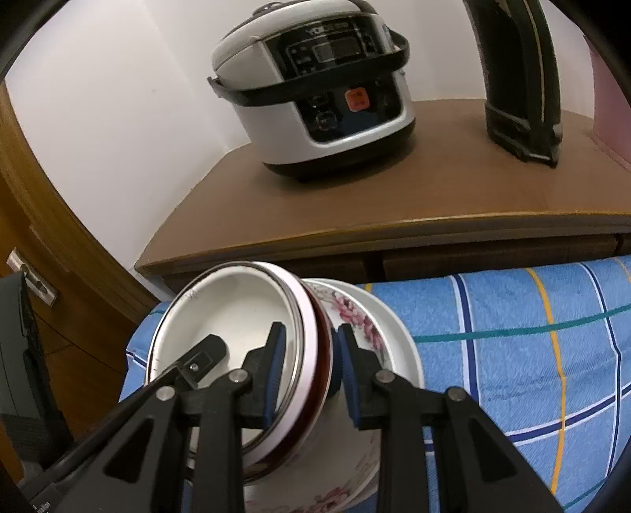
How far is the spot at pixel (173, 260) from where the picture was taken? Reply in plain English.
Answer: Roughly 29 cm.
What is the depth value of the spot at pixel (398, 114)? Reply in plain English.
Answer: Roughly 20 cm.
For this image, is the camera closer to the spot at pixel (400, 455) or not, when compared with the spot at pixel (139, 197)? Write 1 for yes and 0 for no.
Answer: 1
